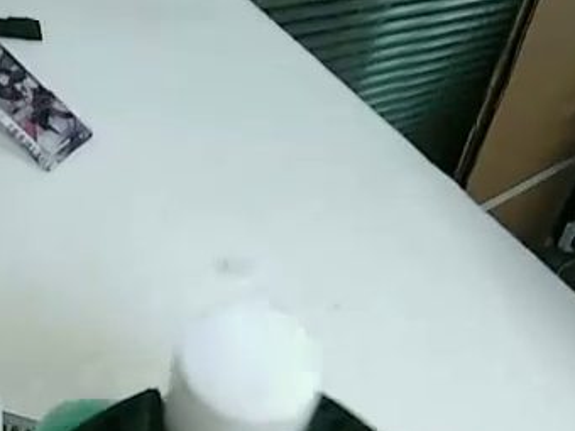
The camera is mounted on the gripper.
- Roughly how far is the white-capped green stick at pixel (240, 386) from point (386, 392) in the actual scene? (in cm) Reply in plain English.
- Approximately 33.5 cm.
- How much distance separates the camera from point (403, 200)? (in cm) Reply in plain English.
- It's 57.7 cm away.
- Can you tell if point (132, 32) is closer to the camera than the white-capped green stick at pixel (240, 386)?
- Nope
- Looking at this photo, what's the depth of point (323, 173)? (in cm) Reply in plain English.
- I'd say 57.6 cm.
